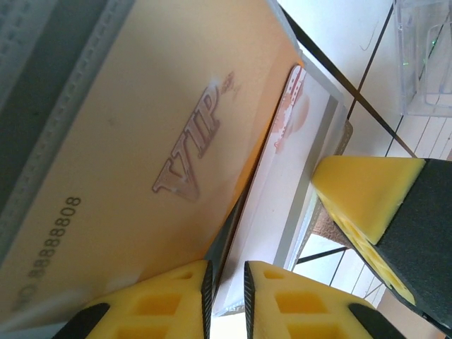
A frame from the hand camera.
The TCP, moving up or down in the tool frame to center on the tan-yellow card at pixel [150, 171], needs to go 4.4 cm up.
To be in line with the tan-yellow card at pixel [150, 171], the fingertips should slide 1.8 cm to the left.
